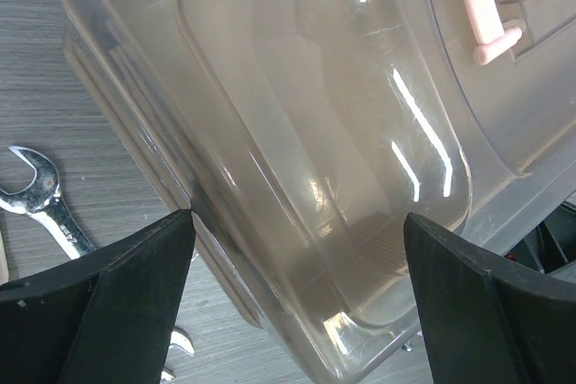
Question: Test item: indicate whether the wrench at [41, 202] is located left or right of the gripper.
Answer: left

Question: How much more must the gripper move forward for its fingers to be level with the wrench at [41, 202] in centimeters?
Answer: 7.8 cm

